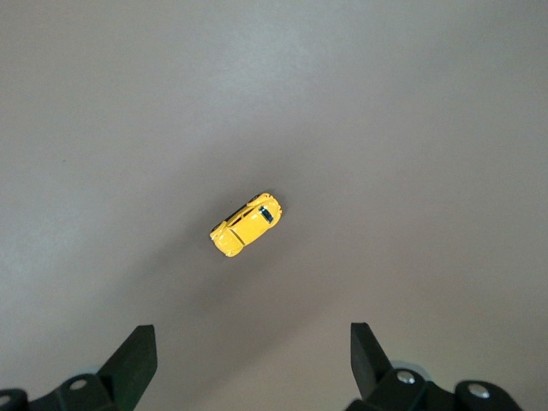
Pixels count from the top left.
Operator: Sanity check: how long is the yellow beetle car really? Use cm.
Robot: 10.6
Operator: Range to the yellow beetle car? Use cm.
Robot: 45.4
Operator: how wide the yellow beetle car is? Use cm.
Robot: 4.7
